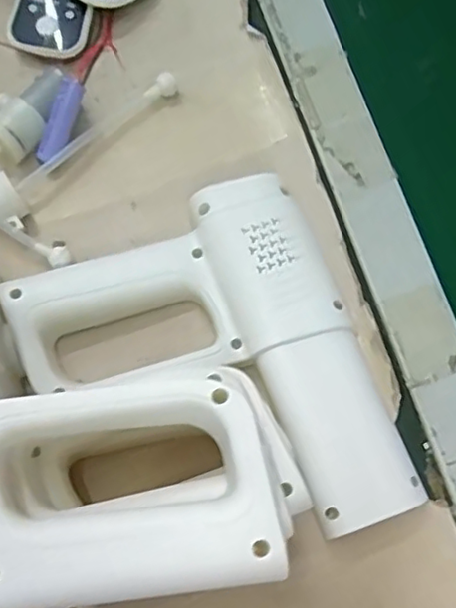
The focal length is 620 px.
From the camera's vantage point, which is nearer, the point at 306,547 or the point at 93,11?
the point at 306,547

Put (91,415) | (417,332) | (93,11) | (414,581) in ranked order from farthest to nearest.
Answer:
1. (93,11)
2. (417,332)
3. (414,581)
4. (91,415)

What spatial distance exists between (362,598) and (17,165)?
327mm

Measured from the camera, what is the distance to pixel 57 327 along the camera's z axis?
35.7cm

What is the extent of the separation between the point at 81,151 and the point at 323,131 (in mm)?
150

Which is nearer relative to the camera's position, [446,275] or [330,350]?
[330,350]

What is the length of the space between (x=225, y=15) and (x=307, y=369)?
235 millimetres

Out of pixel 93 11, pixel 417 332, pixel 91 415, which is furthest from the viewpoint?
pixel 93 11

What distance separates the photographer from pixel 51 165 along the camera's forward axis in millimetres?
391

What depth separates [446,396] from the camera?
35.1cm

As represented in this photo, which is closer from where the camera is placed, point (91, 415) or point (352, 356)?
point (91, 415)

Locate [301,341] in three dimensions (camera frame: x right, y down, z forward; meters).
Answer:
(0.040, 0.022, 0.338)

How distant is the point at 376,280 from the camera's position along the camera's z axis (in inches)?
14.65

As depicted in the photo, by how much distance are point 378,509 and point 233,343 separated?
0.12 m

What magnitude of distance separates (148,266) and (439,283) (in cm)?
17.2

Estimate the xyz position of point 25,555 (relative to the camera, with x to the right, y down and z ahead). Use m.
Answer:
(-0.079, 0.098, 0.231)

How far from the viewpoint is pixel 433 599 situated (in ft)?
1.05

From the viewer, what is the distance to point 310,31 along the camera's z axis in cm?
42.4

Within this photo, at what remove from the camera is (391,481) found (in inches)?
12.51

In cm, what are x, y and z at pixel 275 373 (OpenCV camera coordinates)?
(2.6, 3.9, 33.7)

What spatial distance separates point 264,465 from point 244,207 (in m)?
0.16

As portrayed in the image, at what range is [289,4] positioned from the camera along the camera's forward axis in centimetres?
43.1

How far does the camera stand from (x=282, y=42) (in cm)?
42.2
